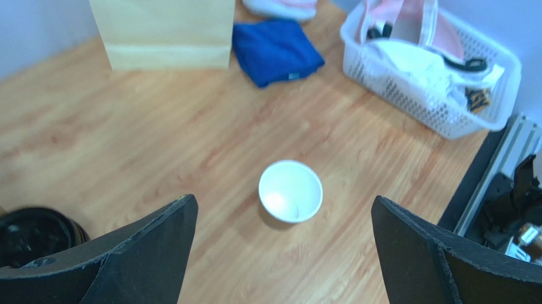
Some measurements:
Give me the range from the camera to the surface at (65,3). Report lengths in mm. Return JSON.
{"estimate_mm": 550}
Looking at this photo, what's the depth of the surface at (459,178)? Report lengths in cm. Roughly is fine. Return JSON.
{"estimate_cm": 61}
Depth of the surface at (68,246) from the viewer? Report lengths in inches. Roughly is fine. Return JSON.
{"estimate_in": 14}
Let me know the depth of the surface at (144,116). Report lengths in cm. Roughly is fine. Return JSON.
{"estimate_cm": 56}
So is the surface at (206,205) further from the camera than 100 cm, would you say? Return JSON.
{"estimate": false}
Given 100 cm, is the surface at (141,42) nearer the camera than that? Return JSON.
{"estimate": true}
